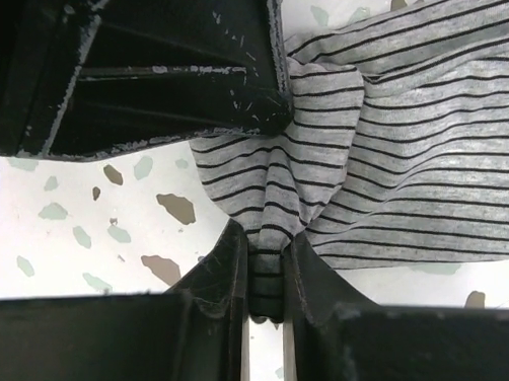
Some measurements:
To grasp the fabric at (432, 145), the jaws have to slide right.
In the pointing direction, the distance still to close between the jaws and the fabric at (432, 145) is 0.015m.
